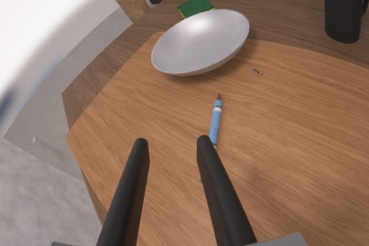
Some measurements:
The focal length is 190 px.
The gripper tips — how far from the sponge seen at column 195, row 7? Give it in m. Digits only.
0.434
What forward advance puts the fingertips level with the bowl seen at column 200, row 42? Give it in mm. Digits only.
284
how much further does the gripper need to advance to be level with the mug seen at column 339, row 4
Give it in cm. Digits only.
9.4
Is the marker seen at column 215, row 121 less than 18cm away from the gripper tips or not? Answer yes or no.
yes
